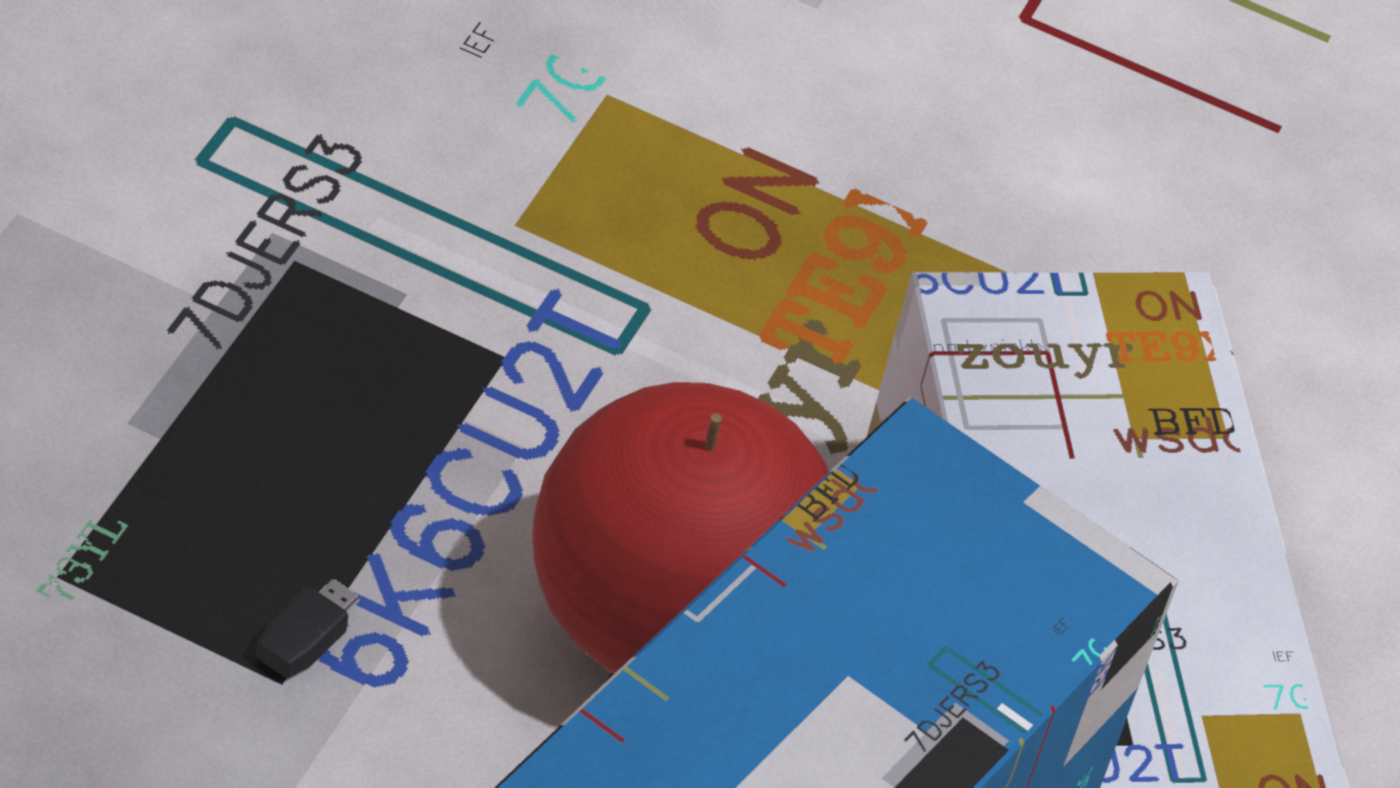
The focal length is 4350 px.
Query: Is the surface at [683, 644] farther from the camera than the plug at [306, 628], or is it the other way around? Reply in plain English.
Result: Measured from the camera, the farther of the surface at [683, 644] and the plug at [306, 628] is the plug at [306, 628].
Query: Compare the depth of the surface at [1221, 504] and the surface at [975, 22]. Which is farther? Reply in plain English.
Result: Comparing the surface at [975, 22] and the surface at [1221, 504], the more distant object is the surface at [975, 22].
Query: Which one is closer up, the surface at [1175, 625] or the surface at [514, 95]? Reply in plain English.
Result: The surface at [1175, 625] and the surface at [514, 95] differ in depth, and the closer of them is the surface at [1175, 625].
Query: Less than 50 centimeters from the camera: is that where the surface at [1287, 675] is? Write 1 for yes and 0 for no.
Result: 0
Query: What's the depth to the surface at [228, 439]? Roughly is fine. Reply in plain English.
Result: The range from the camera to the surface at [228, 439] is 103 centimeters.
